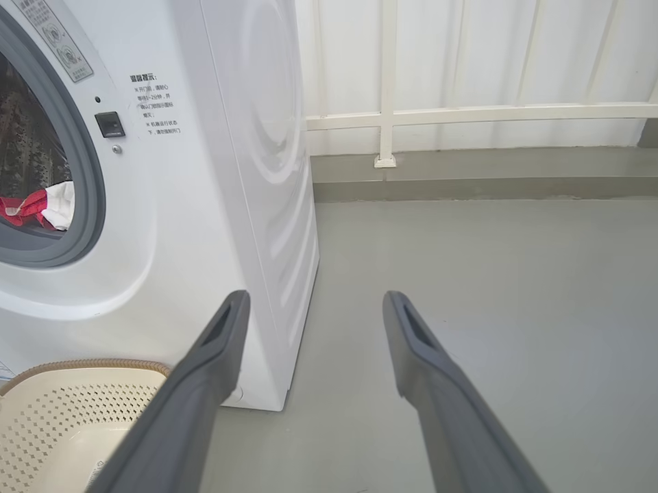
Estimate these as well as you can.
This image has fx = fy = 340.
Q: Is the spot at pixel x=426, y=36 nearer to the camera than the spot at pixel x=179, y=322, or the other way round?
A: spot at pixel x=179, y=322
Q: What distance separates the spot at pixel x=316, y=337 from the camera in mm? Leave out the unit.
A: 644
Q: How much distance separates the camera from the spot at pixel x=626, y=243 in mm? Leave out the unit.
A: 805
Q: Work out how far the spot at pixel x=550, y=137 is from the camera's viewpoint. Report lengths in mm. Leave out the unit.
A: 1126
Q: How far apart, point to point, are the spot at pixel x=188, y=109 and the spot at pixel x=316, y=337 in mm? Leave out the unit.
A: 491
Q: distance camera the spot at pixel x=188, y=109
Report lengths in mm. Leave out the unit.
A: 249
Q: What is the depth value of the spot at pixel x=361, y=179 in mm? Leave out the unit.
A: 1031
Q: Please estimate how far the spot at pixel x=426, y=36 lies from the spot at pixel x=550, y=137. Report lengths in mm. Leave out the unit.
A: 535
